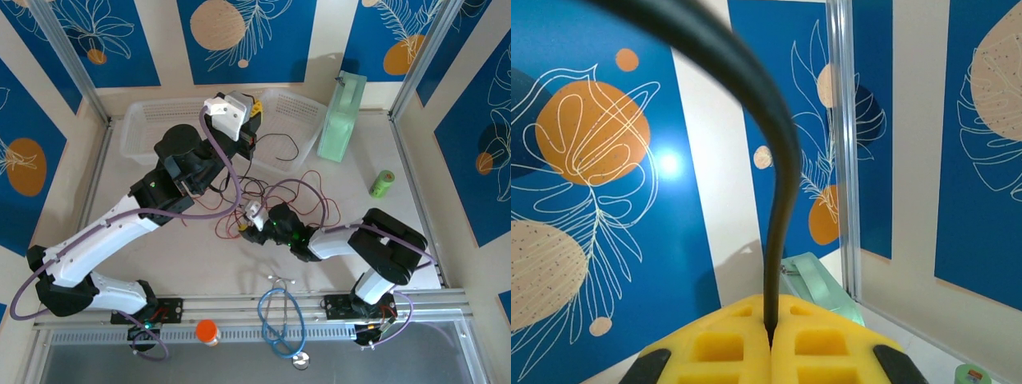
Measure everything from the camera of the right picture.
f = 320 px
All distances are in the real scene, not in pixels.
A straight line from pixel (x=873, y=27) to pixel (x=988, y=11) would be 222 millimeters long.
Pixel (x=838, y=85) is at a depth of 772 millimeters.
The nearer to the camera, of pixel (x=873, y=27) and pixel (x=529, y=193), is pixel (x=529, y=193).
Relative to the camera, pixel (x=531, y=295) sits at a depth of 494 millimeters.
